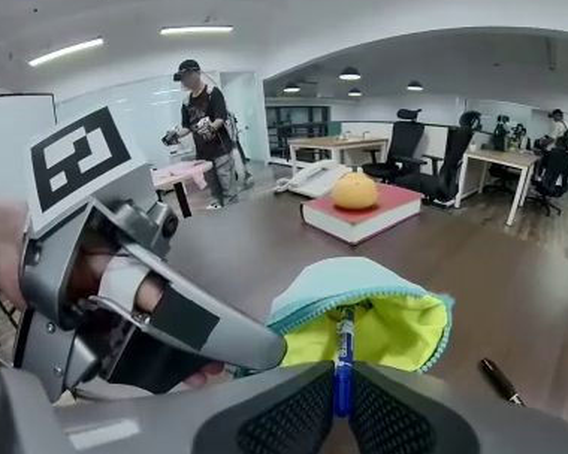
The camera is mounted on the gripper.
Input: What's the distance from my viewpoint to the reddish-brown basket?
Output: No reddish-brown basket in view, so I can't say.
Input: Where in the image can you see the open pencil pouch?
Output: column 378, row 315
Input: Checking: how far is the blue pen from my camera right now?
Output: about 0.102m
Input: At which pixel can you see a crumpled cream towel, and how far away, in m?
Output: I'd need a view that shows the crumpled cream towel, and this one doesn't.
